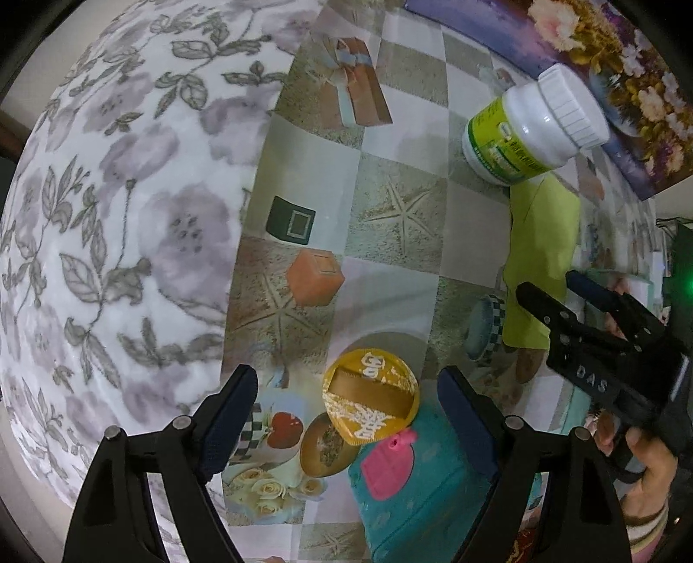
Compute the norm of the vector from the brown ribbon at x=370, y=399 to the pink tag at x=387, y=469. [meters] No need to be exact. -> ~0.04 m
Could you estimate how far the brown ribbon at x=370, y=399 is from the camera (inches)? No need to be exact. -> ~5 in
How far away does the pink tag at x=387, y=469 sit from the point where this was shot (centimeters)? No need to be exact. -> ~12 cm
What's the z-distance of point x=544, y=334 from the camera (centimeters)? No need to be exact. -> ~18 cm
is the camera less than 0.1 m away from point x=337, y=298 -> no
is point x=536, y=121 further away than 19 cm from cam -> no
